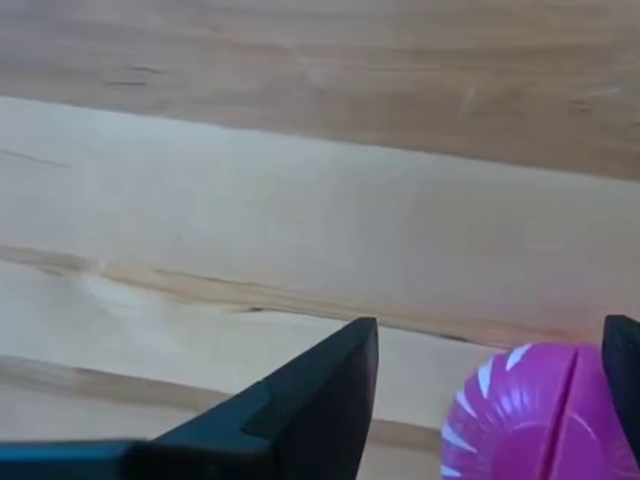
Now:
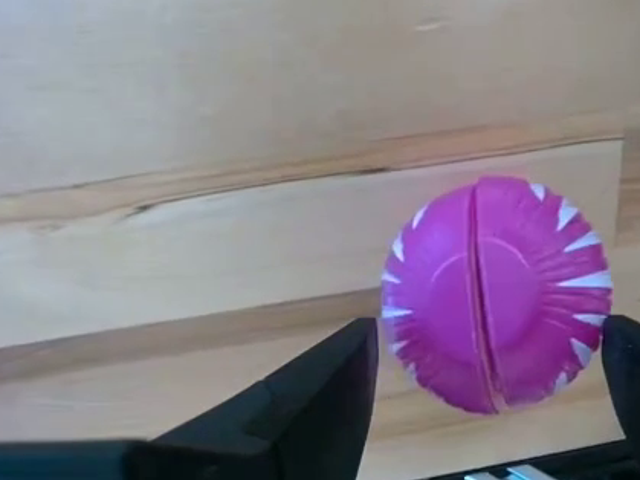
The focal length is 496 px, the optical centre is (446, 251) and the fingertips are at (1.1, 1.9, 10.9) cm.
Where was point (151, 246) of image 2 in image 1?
[251, 337]
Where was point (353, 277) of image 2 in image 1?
[423, 414]
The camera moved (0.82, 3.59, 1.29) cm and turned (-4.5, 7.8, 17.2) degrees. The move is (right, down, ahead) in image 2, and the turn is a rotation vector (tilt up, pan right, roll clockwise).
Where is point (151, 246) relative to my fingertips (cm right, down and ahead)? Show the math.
In image 1: (251, 337)
Lens distortion: small
Corrected for the turn = (251, 337) rotated by (4.5, -7.8, -17.2) degrees = (204, 368)
Disparity in y = 368 − 246 = 122 px
Pixels from centre = 368 − 251 = 117 px
Depth = (focal length × move down − pixels from centre × move ahead) / disparity = (496 × 3.59 − 117 × 1.29) / 122 = (1780.64 − 150.93) / 122 = 1629.71 / 122 = 13.4 cm
Right of the camera = (x − centre x) × depth / focal length = (151 − 446) × 13.4 / 496 = -8.0 cm
Down from the camera = (y − centre y) × depth / focal length = (246 − 251) × 13.4 / 496 = -0.1 cm
Offset = (right, down, depth) − fingertips = (-8.0, -0.1, 13.4) − (1.1, 1.9, 10.9) = (-9.1, -2.0, 2.5) cm
Would closing now pinch that exact spot? no
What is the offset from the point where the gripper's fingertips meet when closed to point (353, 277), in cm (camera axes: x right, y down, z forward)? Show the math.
In image 1: (423, 414)
Lens distortion: small
Corrected for the turn = (423, 414) rotated by (4.5, -7.8, -17.2) degrees = (400, 383)
Disparity in y = 383 − 277 = 106 px
Pixels from centre = 383 − 251 = 132 px
Depth = (focal length × move down − pixels from centre × move ahead) / disparity = (496 × 3.59 − 132 × 1.29) / 106 = (1780.64 − 170.28) / 106 = 1610.36 / 106 = 15.2 cm
Right of the camera = (x − centre x) × depth / focal length = (353 − 446) × 15.2 / 496 = -2.8 cm
Down from the camera = (y − centre y) × depth / focal length = (277 − 251) × 15.2 / 496 = 0.8 cm
Offset = (right, down, depth) − fingertips = (-2.8, 0.8, 15.2) − (1.1, 1.9, 10.9) = (-3.9, -1.1, 4.3) cm
Would closing now pinch that exact spot? no
